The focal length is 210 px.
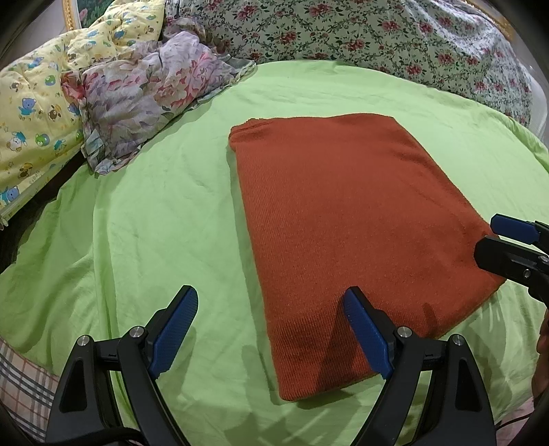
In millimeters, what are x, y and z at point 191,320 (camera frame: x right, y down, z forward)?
(-44, 50, 104)

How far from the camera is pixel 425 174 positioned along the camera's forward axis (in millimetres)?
179

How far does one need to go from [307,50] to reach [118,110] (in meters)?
0.463

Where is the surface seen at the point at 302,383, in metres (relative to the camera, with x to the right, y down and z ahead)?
(0.020, 0.094, 0.105)

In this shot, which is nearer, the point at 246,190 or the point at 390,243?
the point at 390,243

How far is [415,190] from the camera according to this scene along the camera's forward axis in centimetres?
16.9

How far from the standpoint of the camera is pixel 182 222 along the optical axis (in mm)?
217

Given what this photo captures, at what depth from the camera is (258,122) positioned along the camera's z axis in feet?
0.873

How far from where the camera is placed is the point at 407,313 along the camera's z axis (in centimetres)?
11.2

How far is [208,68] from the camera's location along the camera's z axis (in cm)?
36.2

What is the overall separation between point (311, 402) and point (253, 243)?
0.131 m

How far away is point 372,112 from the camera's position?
1.064 feet

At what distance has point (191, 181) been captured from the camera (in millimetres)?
254

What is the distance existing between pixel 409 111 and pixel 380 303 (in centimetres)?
43.1

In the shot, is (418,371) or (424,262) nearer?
(418,371)

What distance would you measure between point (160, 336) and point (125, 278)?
0.516ft

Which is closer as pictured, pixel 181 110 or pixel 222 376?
pixel 222 376
